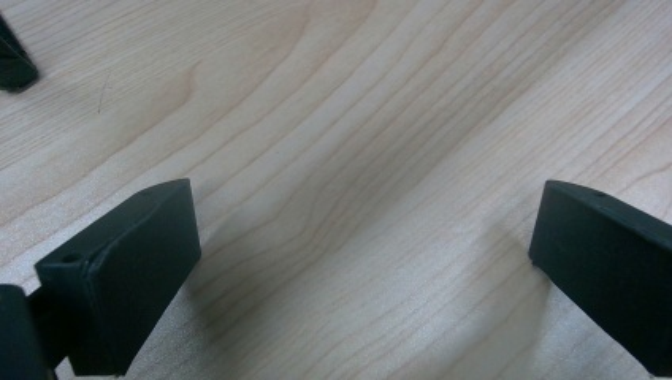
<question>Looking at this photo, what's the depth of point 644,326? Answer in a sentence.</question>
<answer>The scene depth at point 644,326 is 7.2 centimeters.</answer>
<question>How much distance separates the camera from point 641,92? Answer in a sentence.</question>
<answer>Point 641,92 sits 15.9 centimeters from the camera.</answer>
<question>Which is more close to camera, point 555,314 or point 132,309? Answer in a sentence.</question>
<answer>Of point 555,314 and point 132,309, nearest the camera position is point 132,309.</answer>
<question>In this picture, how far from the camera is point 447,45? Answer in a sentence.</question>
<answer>The estimated depth of point 447,45 from the camera is 16.5 centimeters.</answer>
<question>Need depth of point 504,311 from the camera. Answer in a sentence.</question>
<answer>Relative to the camera, point 504,311 sits at a depth of 12.8 centimeters.</answer>
